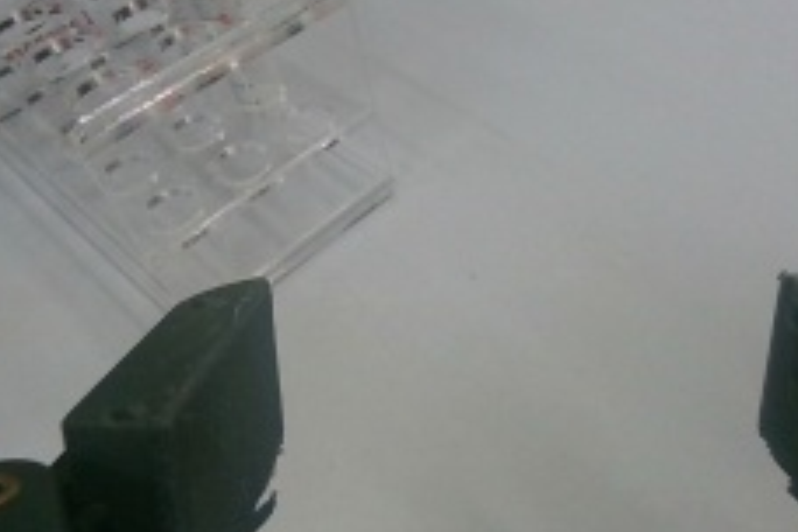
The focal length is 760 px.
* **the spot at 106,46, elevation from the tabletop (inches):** 3
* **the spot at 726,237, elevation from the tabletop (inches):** 0
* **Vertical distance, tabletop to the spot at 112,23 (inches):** 3
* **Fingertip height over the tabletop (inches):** 3
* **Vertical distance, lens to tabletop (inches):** 7
